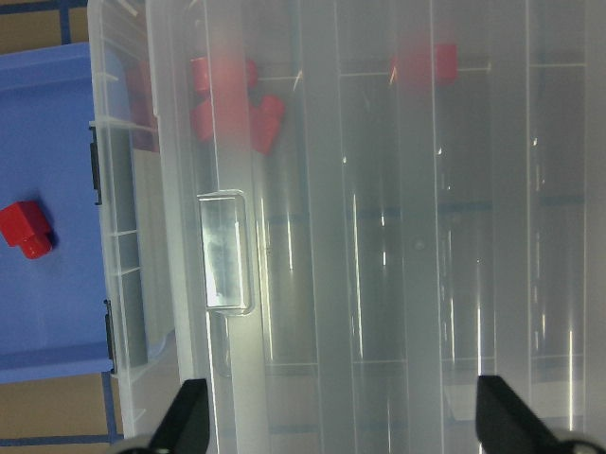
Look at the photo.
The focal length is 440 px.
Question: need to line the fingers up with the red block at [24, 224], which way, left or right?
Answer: left

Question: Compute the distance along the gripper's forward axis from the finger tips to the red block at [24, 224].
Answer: roughly 28.3 centimetres

